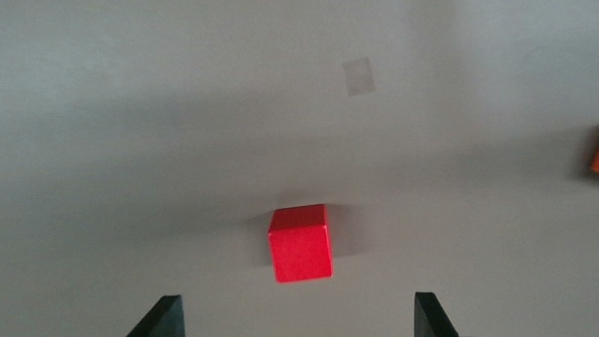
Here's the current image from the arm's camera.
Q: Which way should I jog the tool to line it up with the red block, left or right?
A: left
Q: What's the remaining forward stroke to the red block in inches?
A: 6.2
